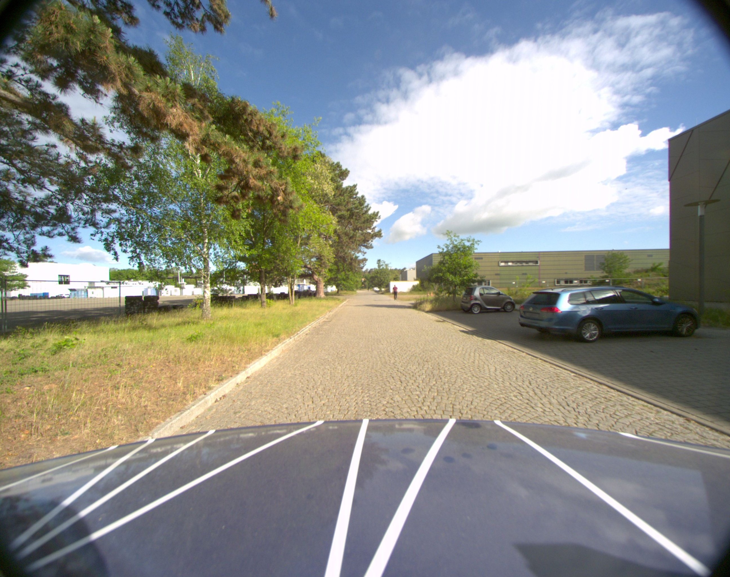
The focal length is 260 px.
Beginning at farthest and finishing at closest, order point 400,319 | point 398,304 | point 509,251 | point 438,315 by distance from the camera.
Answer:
point 509,251
point 398,304
point 438,315
point 400,319

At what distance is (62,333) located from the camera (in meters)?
6.59

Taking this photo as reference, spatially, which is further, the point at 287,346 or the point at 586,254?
the point at 586,254

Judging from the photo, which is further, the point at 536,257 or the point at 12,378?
the point at 536,257

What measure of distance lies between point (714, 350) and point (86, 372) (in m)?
13.1

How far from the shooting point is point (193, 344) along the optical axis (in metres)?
5.98

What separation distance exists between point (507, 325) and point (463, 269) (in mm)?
8030

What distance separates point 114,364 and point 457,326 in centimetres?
1089

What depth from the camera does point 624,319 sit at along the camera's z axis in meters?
6.79

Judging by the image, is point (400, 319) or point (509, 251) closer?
point (400, 319)

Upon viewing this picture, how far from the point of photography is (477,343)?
307 inches

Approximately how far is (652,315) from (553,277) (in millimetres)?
76217

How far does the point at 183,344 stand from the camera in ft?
19.2

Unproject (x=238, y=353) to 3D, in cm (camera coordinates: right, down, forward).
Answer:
(-288, 138, 575)

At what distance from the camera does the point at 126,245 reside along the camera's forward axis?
9.97 metres

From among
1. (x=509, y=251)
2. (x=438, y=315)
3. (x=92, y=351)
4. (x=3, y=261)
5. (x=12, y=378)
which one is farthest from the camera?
(x=509, y=251)

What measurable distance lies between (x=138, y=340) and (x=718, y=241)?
25.9 m

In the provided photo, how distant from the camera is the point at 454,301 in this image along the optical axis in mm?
18425

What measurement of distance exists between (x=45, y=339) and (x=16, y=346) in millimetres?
545

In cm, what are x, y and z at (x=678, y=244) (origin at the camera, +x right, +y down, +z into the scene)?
(1870, -277, 1534)

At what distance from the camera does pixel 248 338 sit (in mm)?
6882

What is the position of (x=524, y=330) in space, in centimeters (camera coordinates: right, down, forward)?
(489, 119, 793)

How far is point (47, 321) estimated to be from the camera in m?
14.1
